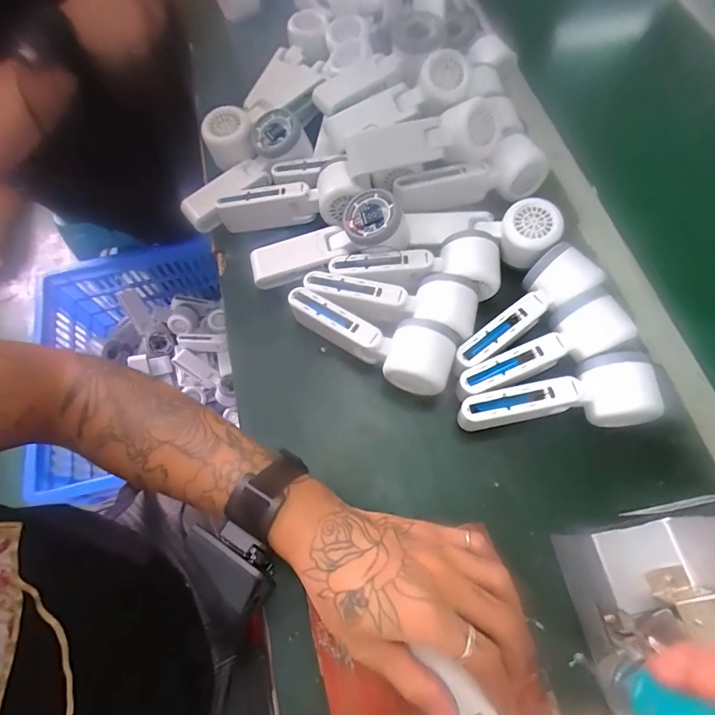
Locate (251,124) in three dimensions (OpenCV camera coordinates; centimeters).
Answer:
(-11.5, -25.4, 46.0)

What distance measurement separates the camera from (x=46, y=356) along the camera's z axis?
0.318 metres

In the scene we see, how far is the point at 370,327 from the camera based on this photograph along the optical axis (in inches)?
15.06

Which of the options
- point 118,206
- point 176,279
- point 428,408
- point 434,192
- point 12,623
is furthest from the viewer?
point 176,279

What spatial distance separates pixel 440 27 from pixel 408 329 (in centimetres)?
37.7

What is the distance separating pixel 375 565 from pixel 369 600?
19 millimetres

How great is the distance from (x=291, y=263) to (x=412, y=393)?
181 mm

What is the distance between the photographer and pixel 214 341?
35.54 inches

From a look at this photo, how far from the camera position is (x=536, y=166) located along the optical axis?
0.447 meters

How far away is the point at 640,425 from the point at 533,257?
18.1cm

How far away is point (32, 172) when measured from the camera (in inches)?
25.58

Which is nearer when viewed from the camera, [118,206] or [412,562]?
[412,562]

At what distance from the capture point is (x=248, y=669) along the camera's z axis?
0.459m

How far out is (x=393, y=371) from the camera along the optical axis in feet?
1.236

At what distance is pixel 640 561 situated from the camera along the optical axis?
0.902ft

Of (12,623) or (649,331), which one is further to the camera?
(649,331)

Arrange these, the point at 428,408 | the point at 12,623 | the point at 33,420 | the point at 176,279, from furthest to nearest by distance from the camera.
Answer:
the point at 176,279
the point at 428,408
the point at 33,420
the point at 12,623

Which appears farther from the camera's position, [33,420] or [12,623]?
[33,420]

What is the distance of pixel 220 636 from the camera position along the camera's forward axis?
1.496 feet

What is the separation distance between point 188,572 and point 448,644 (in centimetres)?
34.2

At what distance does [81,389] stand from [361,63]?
0.428 metres

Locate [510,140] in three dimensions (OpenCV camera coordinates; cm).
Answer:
(15.7, -22.2, 43.3)

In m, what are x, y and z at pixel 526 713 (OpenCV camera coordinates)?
(0.110, 0.231, 0.275)
